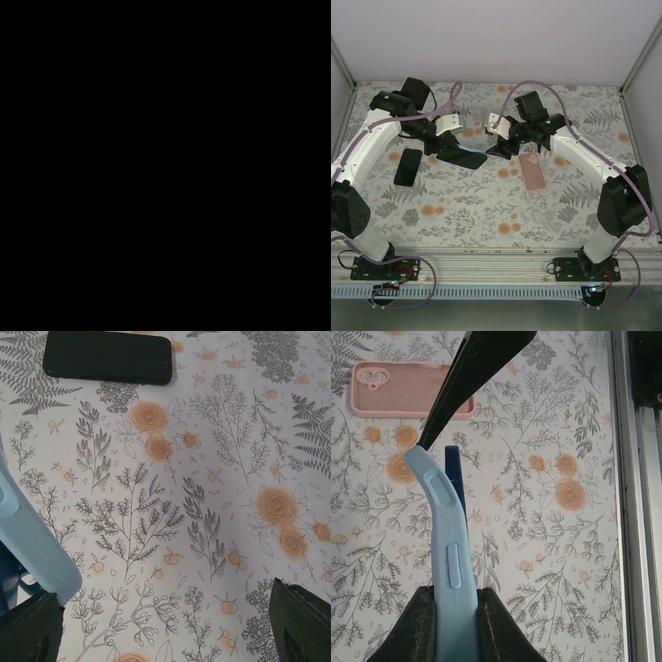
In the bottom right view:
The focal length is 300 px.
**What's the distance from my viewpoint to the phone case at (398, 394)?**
14.1in

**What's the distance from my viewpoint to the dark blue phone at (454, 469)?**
5.3in

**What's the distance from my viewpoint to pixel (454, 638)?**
2.9in

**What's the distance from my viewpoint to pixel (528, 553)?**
13.6in

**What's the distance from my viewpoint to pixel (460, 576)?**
3.4in

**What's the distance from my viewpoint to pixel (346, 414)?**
13.2in

